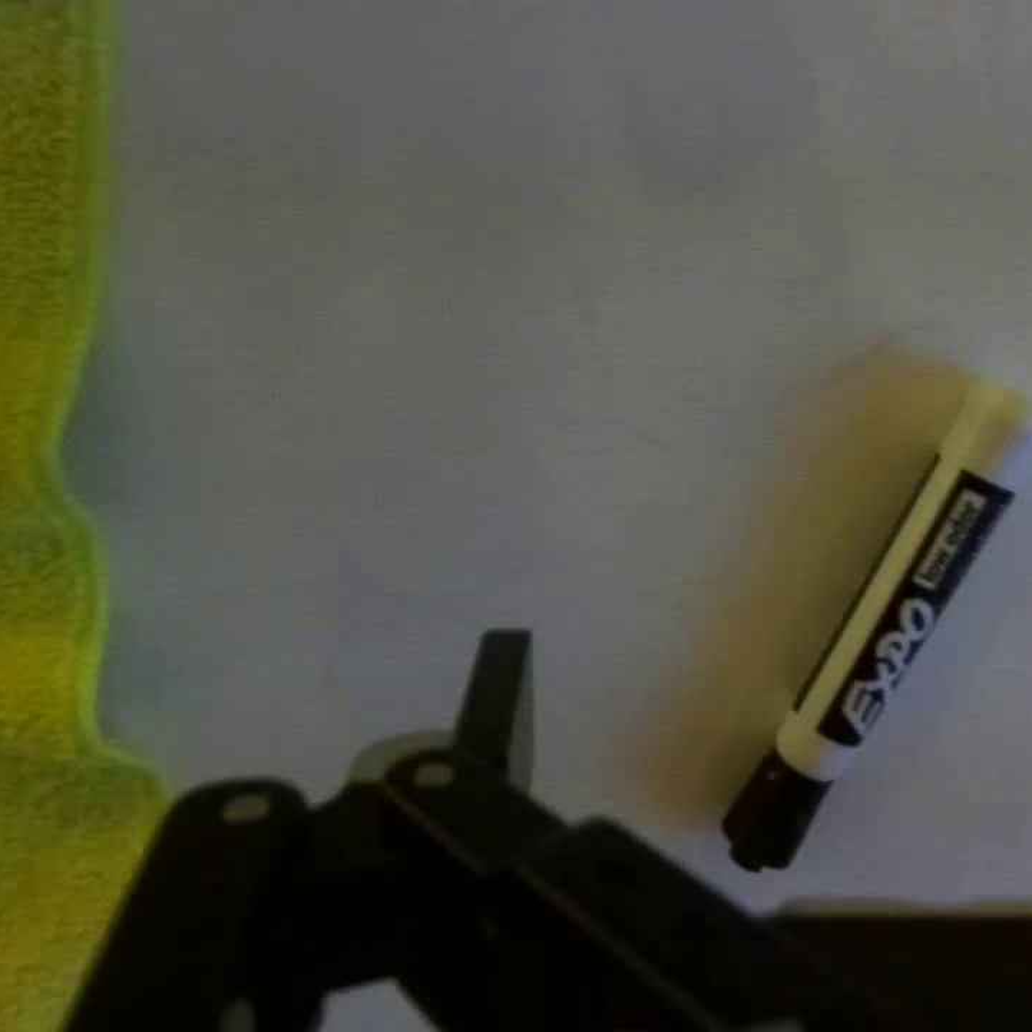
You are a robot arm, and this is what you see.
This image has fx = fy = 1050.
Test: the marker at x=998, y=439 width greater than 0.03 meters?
No.
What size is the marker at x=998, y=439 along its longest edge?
Roughly 12.3 centimeters.
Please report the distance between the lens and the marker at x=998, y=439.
Roughly 21.5 centimeters.
